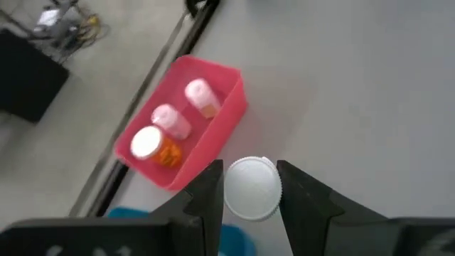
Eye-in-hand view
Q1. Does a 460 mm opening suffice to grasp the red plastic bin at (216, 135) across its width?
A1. Yes

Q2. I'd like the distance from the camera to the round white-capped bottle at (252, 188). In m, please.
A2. It's 0.095 m away.

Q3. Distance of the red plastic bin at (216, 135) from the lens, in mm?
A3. Roughly 310 mm.

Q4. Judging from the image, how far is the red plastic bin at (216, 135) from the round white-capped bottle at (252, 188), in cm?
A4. It's about 21.8 cm.

